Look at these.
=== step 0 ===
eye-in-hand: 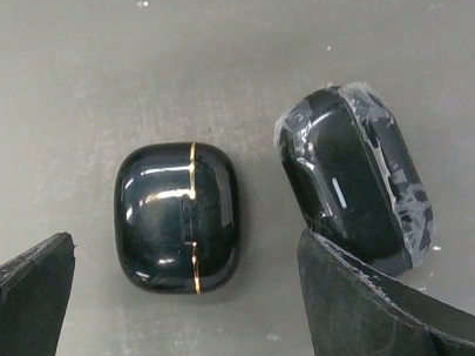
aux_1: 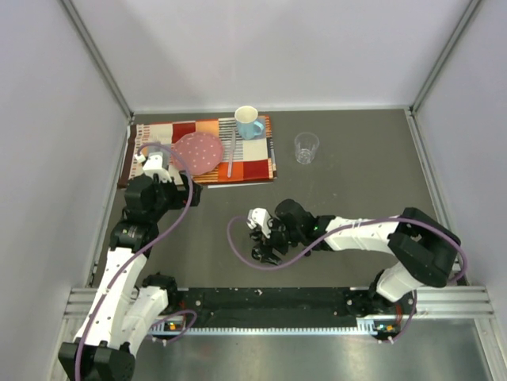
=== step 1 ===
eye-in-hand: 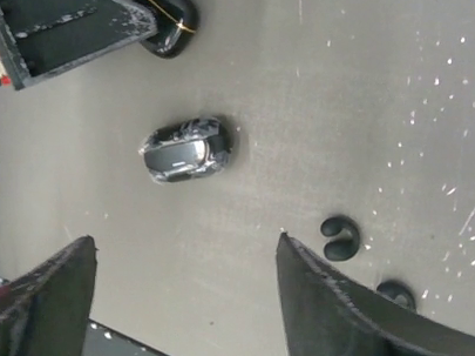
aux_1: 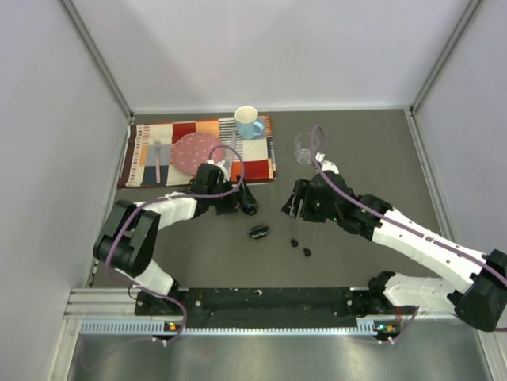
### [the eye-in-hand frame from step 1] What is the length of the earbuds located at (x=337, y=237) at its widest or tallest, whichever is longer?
close to 2.8 cm

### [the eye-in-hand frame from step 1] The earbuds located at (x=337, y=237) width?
That'd be about 1.8 cm.

